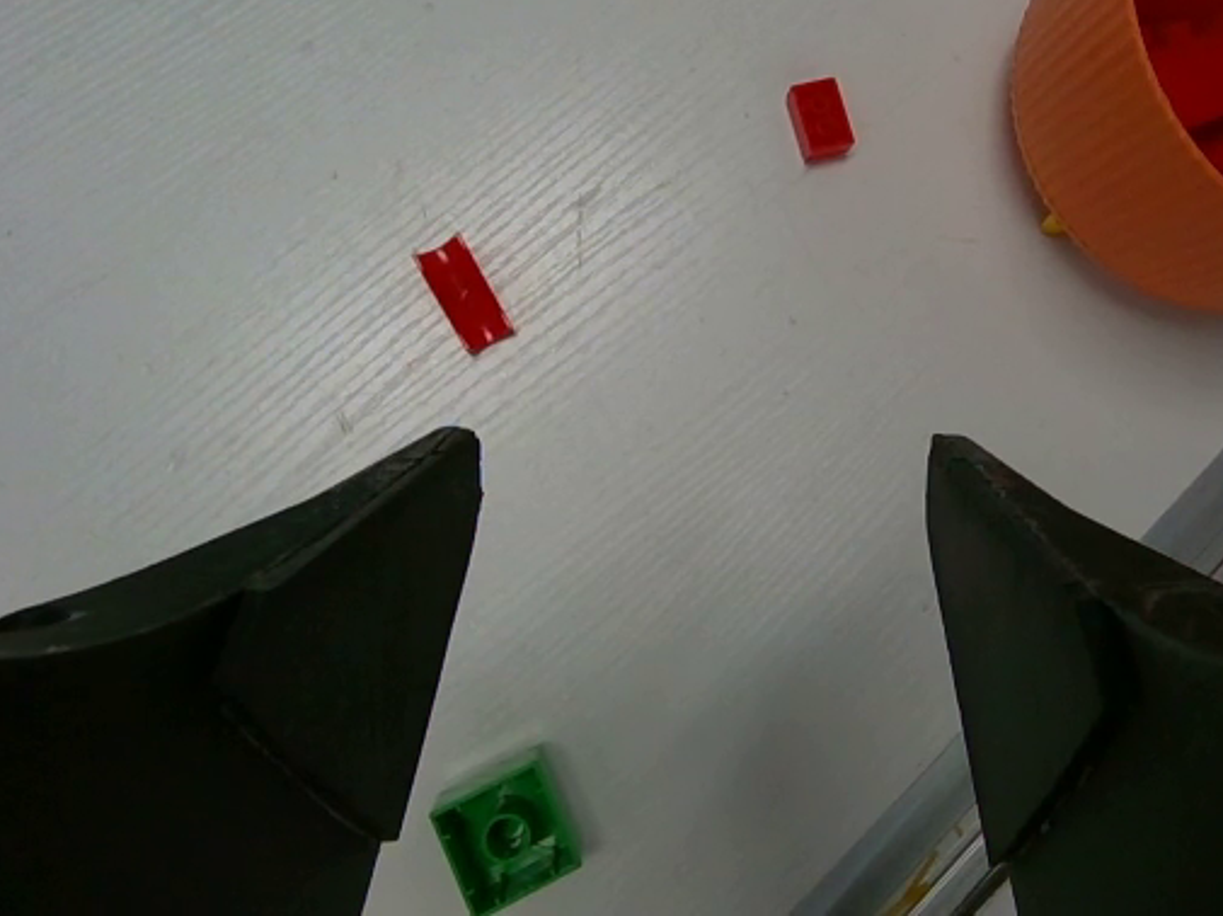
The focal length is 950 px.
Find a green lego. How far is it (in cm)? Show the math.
Position in the image: (504, 832)
Edges: (452, 863), (562, 808)
Size in pixels = √((562 - 452)² + (863 - 808)²) = 123 px
Physical size ≈ 3.2 cm
Distance from the camera = focal length × physical size / size in pixels = 950 × 3.2 / 123 = 24.7 cm
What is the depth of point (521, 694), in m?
0.28
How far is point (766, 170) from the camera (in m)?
0.32
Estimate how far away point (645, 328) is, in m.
0.31
